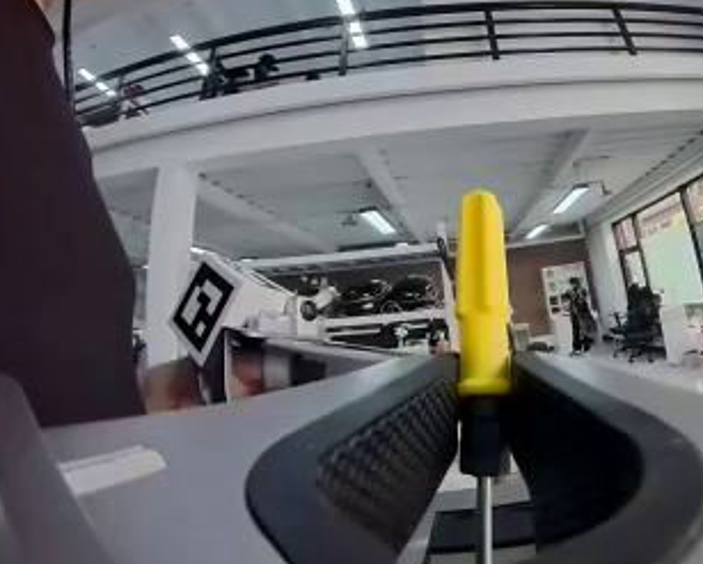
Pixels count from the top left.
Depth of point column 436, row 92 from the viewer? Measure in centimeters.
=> 213.9 centimeters
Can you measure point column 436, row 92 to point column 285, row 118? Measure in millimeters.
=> 1150 millimeters
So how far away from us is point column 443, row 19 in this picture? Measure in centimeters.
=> 243.4 centimeters
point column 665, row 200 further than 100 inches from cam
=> yes
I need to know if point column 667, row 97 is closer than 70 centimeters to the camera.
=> no
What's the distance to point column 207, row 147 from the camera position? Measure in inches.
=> 106.5 inches
